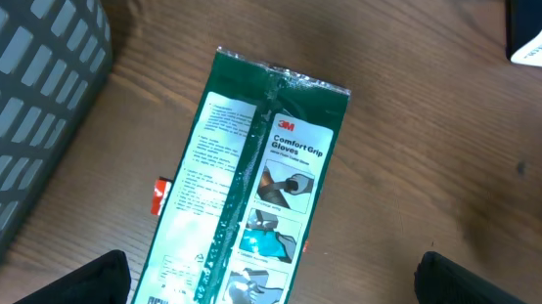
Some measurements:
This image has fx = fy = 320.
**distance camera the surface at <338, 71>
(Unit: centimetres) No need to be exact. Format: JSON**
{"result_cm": 35}

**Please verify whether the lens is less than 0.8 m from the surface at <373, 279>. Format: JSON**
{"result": true}

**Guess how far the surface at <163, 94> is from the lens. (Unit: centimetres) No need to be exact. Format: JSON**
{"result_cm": 32}

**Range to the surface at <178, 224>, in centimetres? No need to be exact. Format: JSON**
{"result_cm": 29}

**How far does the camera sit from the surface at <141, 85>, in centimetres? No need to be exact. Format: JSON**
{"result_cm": 32}

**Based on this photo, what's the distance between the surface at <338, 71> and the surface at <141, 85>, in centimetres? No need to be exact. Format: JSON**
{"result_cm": 21}

